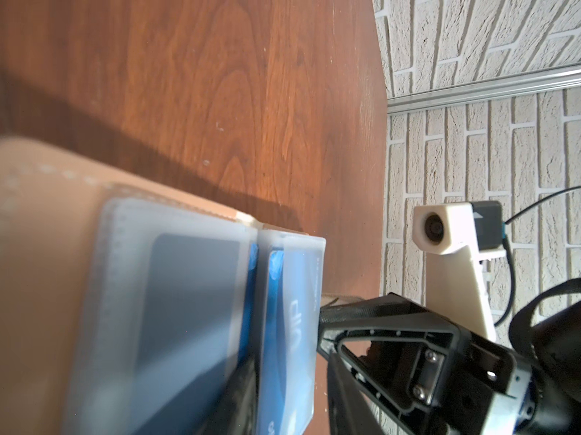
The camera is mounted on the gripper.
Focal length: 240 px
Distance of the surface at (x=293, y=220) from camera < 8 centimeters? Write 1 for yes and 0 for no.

0

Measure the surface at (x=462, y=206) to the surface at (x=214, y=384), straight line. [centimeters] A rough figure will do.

16 centimeters

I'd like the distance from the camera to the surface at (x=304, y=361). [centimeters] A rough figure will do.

12 centimeters

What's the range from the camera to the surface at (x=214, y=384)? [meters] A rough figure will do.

0.08 meters

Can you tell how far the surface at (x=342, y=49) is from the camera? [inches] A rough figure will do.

10 inches

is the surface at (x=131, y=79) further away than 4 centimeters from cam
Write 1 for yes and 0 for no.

1

